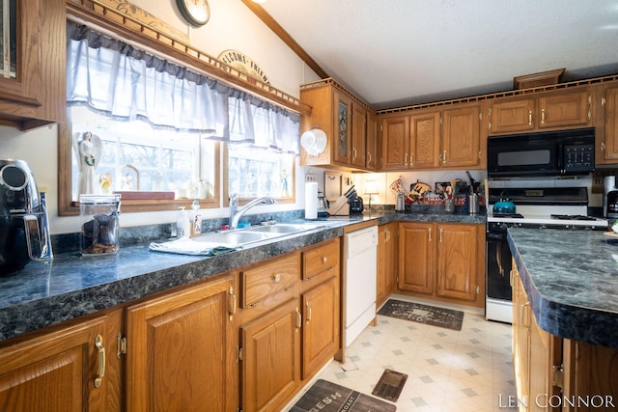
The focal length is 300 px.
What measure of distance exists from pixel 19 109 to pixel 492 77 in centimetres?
352

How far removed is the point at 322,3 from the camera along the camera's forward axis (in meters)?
2.16

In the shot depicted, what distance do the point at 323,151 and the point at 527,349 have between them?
6.37 ft

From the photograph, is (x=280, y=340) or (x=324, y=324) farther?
(x=324, y=324)

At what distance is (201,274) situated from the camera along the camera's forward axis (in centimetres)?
103

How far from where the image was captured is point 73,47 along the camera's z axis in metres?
1.20

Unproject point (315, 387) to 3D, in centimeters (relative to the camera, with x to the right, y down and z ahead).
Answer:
(4, 109, 180)

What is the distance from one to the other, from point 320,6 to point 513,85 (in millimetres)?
2217

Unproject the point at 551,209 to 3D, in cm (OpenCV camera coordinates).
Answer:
(240, 4, 295)

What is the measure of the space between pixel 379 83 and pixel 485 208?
70.6 inches

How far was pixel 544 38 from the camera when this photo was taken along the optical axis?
2.33 metres

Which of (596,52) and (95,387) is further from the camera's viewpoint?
(596,52)

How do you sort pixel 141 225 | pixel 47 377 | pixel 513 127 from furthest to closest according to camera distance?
1. pixel 513 127
2. pixel 141 225
3. pixel 47 377

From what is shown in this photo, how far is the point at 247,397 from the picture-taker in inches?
50.3

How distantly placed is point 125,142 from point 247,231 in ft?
2.74

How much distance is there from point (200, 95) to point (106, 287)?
1.28m

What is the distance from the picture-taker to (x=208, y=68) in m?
1.67

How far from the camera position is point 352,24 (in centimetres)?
234

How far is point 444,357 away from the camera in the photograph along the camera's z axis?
6.97ft

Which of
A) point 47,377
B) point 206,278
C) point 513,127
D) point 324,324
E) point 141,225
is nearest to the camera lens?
point 47,377

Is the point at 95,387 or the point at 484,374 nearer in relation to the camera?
the point at 95,387

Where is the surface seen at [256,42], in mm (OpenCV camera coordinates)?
(-400, -1239, 2270)

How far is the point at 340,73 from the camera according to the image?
3.11 m
